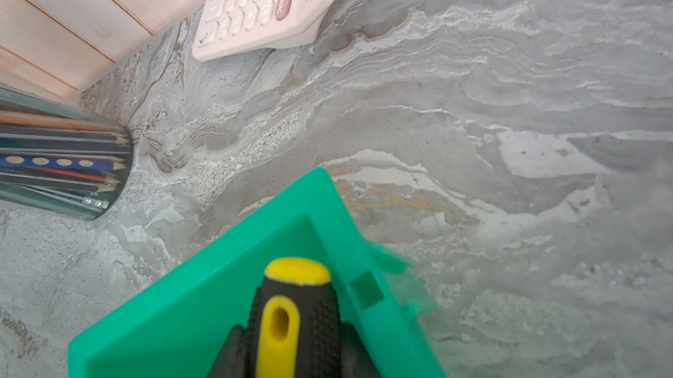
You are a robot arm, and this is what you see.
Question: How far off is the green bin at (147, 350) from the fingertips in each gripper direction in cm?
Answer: Left 5.6 cm / down 2.7 cm / forward 1.6 cm.

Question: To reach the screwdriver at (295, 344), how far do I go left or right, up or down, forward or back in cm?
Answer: Left 0.1 cm / up 1.7 cm / back 1.2 cm.

